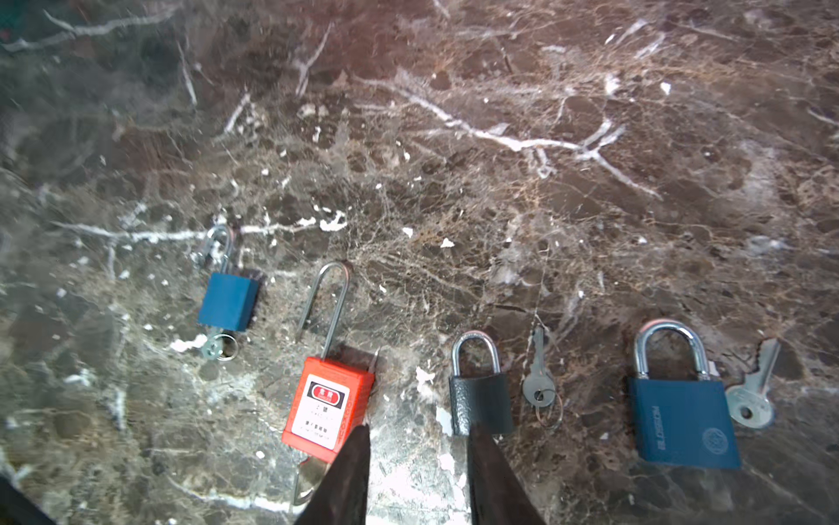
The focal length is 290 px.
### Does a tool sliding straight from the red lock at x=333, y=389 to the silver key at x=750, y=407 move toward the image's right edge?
Yes.

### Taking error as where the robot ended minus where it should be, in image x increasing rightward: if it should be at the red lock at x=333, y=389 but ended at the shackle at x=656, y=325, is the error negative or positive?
Positive.

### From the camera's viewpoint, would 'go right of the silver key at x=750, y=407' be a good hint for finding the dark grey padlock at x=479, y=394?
No.

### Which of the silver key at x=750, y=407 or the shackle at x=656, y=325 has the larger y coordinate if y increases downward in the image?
The silver key.

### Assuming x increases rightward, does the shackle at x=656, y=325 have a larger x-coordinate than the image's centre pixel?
Yes.

